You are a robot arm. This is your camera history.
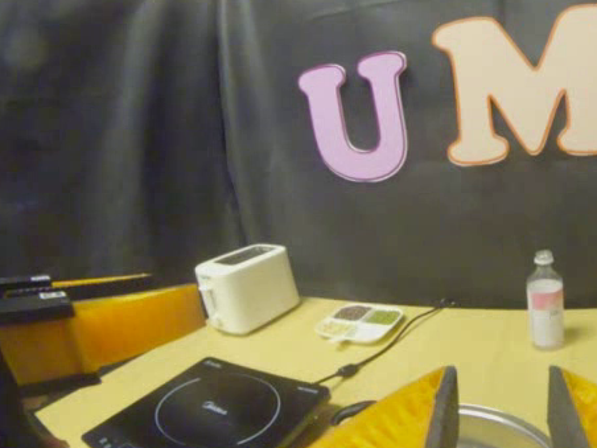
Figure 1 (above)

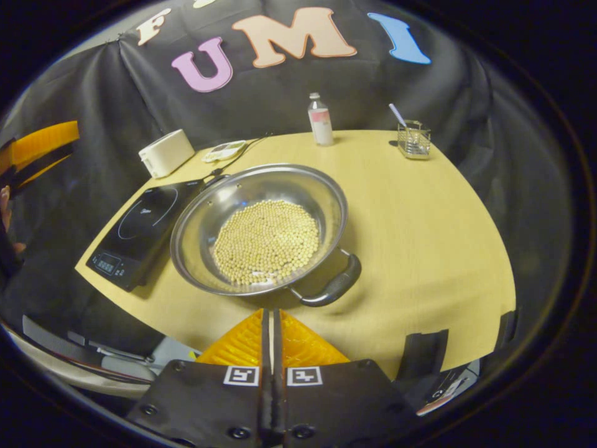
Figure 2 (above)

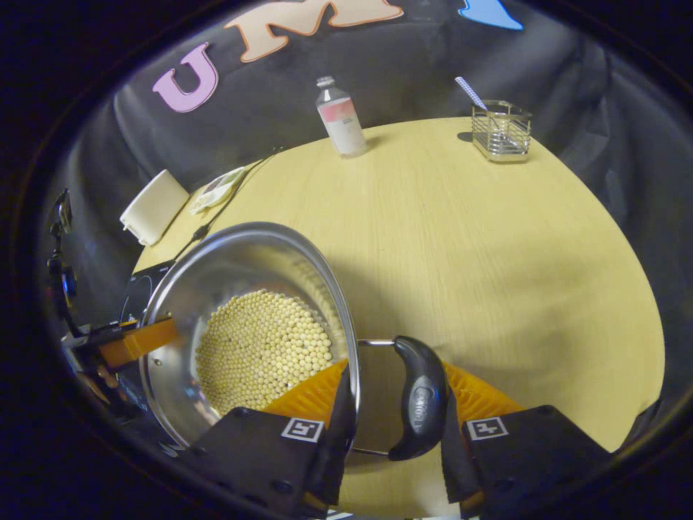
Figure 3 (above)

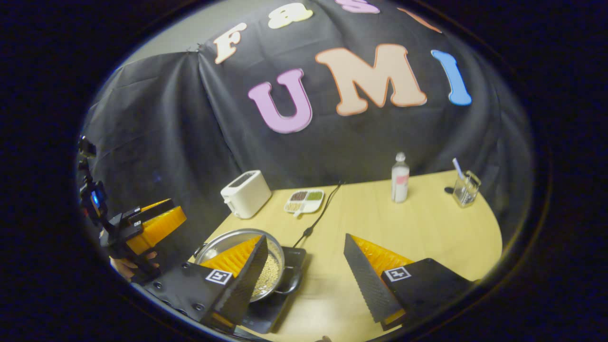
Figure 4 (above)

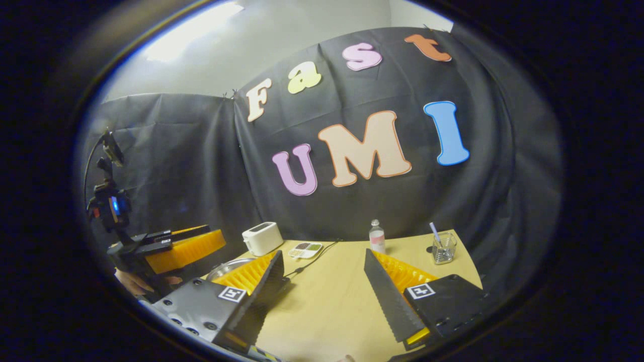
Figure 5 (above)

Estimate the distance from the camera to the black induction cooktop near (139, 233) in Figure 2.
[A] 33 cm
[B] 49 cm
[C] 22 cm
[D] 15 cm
[A] 33 cm
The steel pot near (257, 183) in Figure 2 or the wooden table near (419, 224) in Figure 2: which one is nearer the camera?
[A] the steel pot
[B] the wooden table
[B] the wooden table
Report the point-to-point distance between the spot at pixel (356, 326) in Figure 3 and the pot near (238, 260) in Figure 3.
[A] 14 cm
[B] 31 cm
[A] 14 cm
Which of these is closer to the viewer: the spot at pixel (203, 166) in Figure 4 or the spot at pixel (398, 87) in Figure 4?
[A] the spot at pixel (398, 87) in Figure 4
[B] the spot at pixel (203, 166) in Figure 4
[A] the spot at pixel (398, 87) in Figure 4
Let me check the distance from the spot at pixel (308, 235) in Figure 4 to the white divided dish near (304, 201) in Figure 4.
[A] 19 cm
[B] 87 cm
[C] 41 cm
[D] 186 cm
[A] 19 cm
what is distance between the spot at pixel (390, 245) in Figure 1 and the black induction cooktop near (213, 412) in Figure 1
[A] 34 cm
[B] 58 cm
[B] 58 cm
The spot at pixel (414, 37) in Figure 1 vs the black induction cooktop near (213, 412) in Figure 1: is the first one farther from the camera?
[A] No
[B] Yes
[B] Yes
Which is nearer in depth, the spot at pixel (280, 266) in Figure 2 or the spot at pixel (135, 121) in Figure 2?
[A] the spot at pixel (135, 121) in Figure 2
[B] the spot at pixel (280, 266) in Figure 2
[B] the spot at pixel (280, 266) in Figure 2
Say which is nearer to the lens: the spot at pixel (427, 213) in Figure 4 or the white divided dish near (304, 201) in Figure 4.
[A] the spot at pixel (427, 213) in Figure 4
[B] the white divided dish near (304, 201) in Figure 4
[A] the spot at pixel (427, 213) in Figure 4
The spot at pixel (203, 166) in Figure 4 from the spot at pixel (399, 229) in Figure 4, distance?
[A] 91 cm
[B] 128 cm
[A] 91 cm
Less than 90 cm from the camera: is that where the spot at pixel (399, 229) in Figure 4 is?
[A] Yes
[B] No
[A] Yes
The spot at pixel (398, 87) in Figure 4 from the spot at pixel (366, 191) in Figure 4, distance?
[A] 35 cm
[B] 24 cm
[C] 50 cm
[C] 50 cm
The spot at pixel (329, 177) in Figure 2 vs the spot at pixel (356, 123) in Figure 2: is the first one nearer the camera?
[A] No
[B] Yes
[B] Yes
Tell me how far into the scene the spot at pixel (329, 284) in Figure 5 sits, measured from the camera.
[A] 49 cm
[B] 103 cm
[A] 49 cm
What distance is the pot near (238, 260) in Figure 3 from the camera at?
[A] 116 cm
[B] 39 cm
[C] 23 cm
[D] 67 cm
[C] 23 cm
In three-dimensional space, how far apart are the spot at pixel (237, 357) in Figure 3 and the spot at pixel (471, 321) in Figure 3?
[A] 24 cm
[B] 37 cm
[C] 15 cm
[A] 24 cm
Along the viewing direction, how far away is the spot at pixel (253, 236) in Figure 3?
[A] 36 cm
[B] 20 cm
[B] 20 cm
